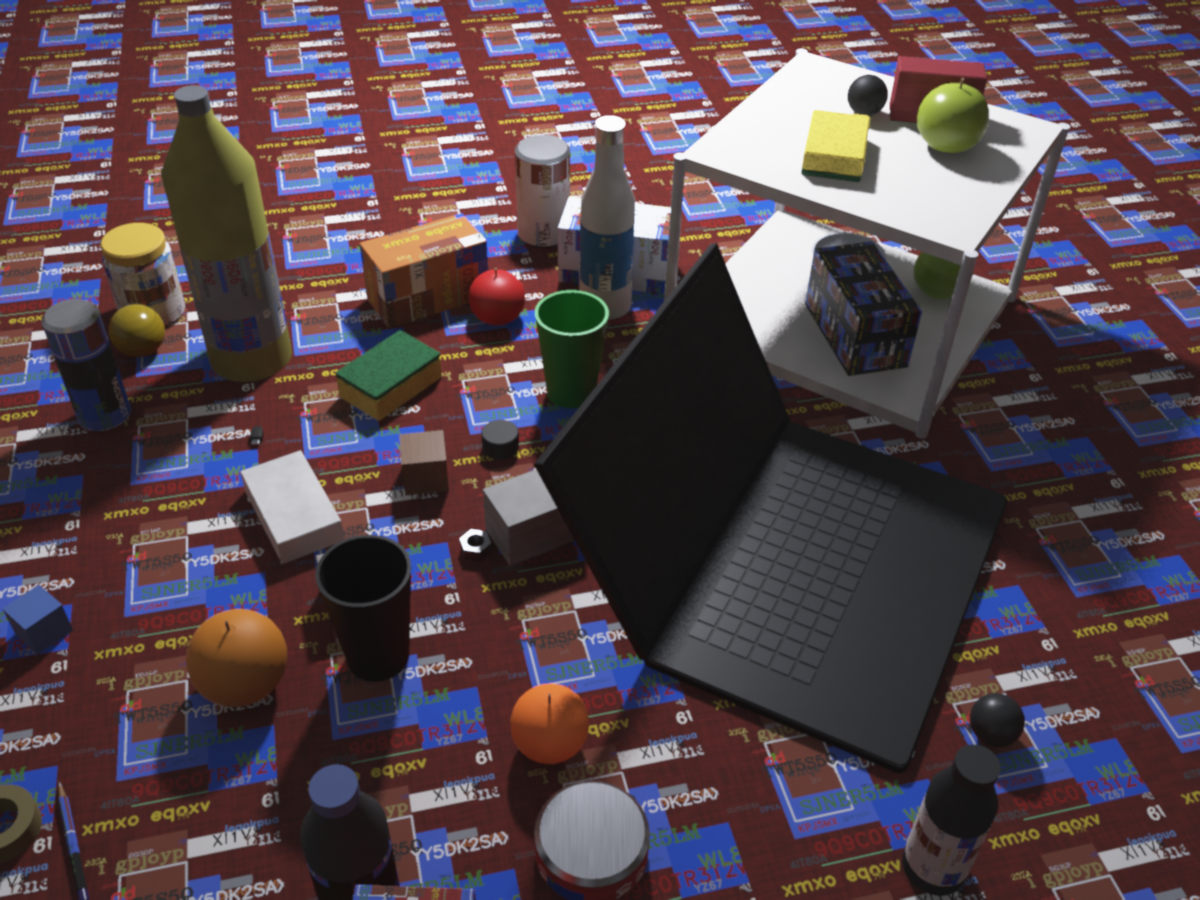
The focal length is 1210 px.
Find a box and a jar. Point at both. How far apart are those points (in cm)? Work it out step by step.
Box: pixel (423, 269), depth ≈ 134.5 cm
Jar: pixel (142, 270), depth ≈ 130.5 cm
Gap in the image plane ≈ 29.6 cm
Depth gap = 134.5 - 130.5 = 4.0 cm
Straight-line distance = √(gap in the image plane² + depth gap²) = √(29.6² + 4.0²) = 29.9 cm
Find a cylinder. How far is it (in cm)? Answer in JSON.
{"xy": [500, 439], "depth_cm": 121.1}
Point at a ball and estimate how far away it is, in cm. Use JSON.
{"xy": [867, 95], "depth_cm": 125.7}
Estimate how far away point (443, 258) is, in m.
1.350
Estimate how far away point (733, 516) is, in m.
1.155
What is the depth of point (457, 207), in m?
1.557
